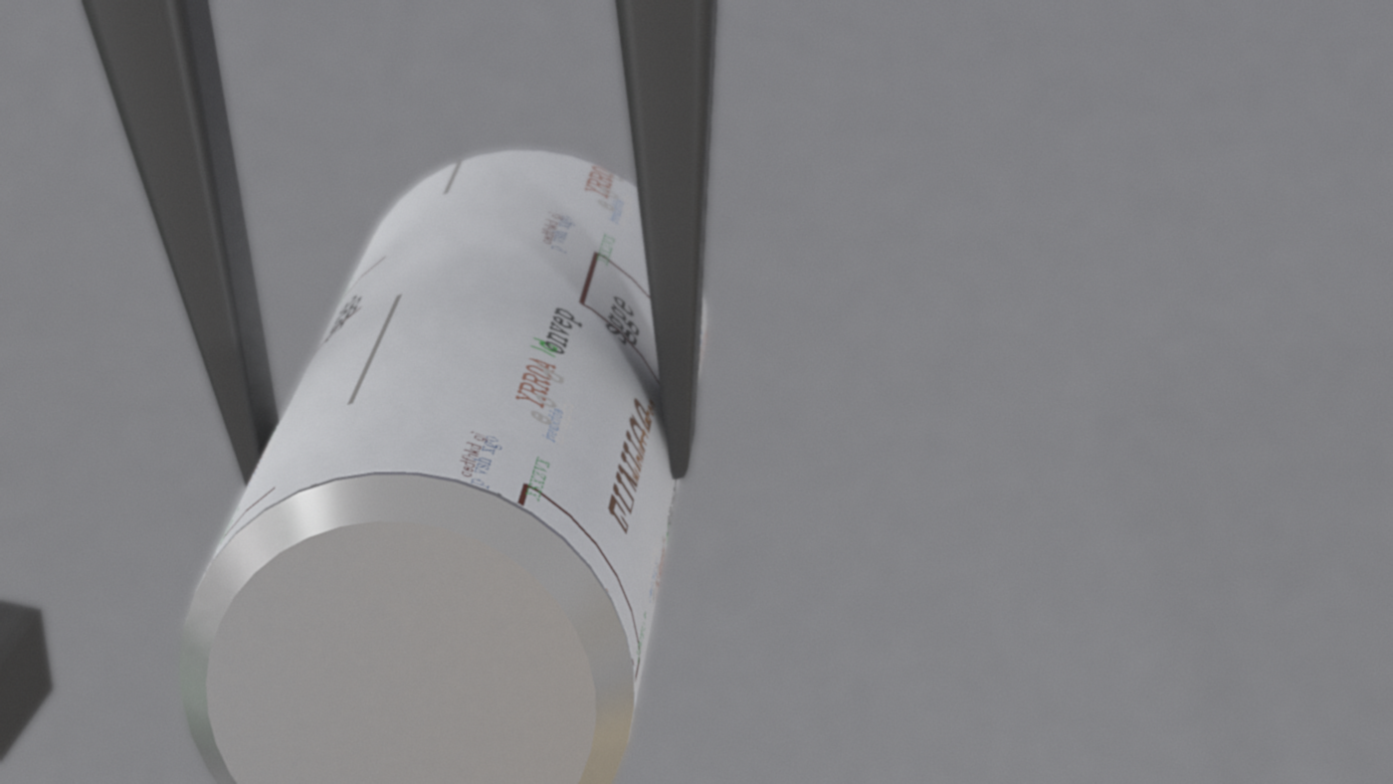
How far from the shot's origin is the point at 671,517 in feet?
1.464

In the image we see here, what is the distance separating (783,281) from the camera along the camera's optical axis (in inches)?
88.18

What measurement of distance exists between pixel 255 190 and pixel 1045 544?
24.84 inches

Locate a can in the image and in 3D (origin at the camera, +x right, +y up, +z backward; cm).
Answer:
[453, 504], at (-2.7, -1.3, -38.6)

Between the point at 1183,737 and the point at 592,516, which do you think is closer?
the point at 592,516

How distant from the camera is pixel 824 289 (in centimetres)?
223.2

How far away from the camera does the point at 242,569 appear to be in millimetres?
390

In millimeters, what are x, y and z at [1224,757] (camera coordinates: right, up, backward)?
(287, -199, -1874)

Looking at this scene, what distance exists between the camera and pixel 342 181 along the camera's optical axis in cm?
233.6

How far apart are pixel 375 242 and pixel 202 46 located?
2.53 inches

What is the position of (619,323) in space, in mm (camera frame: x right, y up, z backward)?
(-10, 9, -455)

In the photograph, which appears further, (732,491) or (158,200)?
(732,491)

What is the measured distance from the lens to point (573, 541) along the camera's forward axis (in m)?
0.391

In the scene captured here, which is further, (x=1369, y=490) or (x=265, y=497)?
(x=1369, y=490)

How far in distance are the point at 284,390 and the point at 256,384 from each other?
5.599 ft

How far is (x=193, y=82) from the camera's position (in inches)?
16.98

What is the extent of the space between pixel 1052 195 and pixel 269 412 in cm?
189.3

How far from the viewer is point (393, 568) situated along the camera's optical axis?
38.7 cm
